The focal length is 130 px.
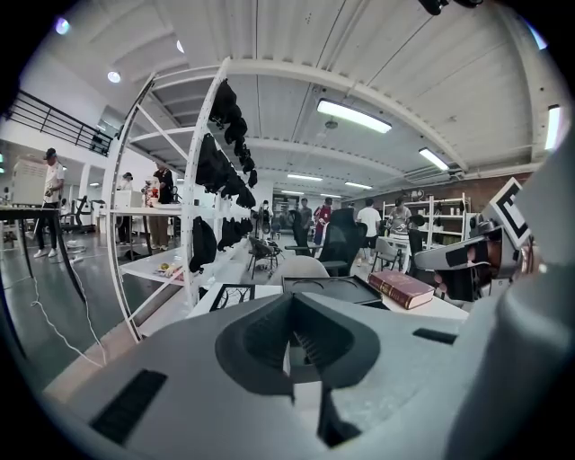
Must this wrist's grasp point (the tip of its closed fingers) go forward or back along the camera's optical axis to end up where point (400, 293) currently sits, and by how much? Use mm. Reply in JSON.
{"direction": "forward", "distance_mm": 228}

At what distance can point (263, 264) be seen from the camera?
259.5 centimetres

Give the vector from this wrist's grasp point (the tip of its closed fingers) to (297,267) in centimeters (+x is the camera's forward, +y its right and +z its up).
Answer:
(64.7, 3.8, -17.4)

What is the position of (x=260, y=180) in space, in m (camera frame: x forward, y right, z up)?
(4.745, -1.081, 1.736)

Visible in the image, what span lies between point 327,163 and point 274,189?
2.041 metres

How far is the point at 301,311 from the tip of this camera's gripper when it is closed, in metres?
0.020

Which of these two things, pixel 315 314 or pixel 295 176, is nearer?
pixel 315 314

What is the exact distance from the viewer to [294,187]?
475.3cm

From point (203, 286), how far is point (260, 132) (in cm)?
313.8

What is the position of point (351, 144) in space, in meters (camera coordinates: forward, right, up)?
(2.735, 1.455, 1.962)

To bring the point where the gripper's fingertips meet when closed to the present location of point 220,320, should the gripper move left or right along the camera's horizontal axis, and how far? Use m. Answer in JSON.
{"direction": "left", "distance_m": 0.042}

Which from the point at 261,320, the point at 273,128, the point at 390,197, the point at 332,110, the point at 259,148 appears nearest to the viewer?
the point at 261,320

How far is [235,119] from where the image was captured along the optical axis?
754 millimetres

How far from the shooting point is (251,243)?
2203 millimetres

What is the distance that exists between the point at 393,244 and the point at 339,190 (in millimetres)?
3132

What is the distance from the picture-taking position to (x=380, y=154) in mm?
2870

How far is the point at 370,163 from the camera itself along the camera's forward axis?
3.314 meters

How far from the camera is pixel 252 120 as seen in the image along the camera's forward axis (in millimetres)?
2191

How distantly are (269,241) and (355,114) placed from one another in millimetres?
2366

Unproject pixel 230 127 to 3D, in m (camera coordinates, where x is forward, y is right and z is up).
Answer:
(0.804, -0.428, 0.727)

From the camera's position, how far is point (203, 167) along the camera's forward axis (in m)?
0.528

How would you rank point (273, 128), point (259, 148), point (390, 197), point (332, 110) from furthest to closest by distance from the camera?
point (390, 197), point (259, 148), point (273, 128), point (332, 110)

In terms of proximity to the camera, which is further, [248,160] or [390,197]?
[390,197]

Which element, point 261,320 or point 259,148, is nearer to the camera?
point 261,320

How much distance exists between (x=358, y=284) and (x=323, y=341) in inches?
14.11

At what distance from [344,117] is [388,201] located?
402.9 centimetres

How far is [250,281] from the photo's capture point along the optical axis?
1958 mm
